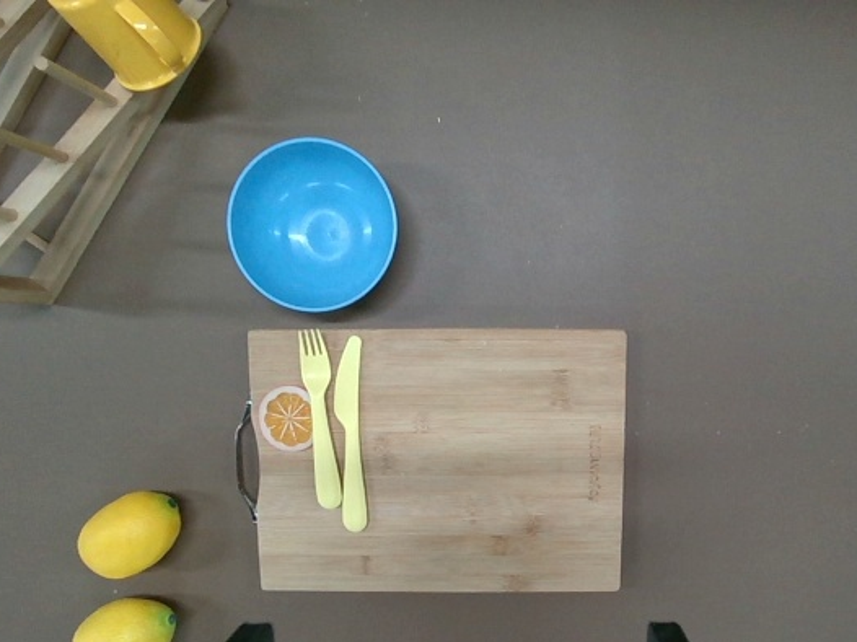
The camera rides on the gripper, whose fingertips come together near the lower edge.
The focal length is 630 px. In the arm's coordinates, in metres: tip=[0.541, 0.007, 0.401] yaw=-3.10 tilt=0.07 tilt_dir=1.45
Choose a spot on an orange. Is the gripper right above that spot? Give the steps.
Orange: pixel (285, 411)
Where the gripper would land: (495, 399)
Error right in the picture: about -0.184 m
Error up in the picture: about -0.006 m
Picture right, in the arm's axes = (cos(yaw), sin(yaw)) = (cos(-3.10), sin(-3.10)) = (-0.999, -0.042)
Picture up, in the arm's axes = (-sin(yaw), cos(yaw)) = (0.042, -0.999)
Move = error right * picture right + error up * picture up = -0.184 * (-0.999, -0.042) + (-0.006) * (0.042, -0.999) = (0.184, 0.014) m
Goal = tip + move = (0.541, 0.007) + (0.184, 0.014) = (0.725, 0.021) m
Length of the move = sqrt(0.184^2 + 0.014^2) = 0.185 m
Lined up (within 0.02 m)? 0.185 >= 0.02, so no
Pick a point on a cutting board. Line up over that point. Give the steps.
Cutting board: pixel (494, 427)
Where the gripper would land: (495, 399)
Error right in the picture: about -0.001 m
Error up in the picture: about -0.024 m
Picture right, in the arm's axes = (cos(yaw), sin(yaw)) = (cos(-3.10), sin(-3.10)) = (-0.999, -0.042)
Picture up, in the arm's axes = (-sin(yaw), cos(yaw)) = (0.042, -0.999)
Move = error right * picture right + error up * picture up = -0.001 * (-0.999, -0.042) + (-0.024) * (0.042, -0.999) = (0.000, 0.024) m
Goal = tip + move = (0.541, 0.007) + (0.000, 0.024) = (0.541, 0.031) m
Length of the move = sqrt(0.000^2 + 0.024^2) = 0.024 m
Lined up already (within 0.02 m)? 0.024 >= 0.02, so no
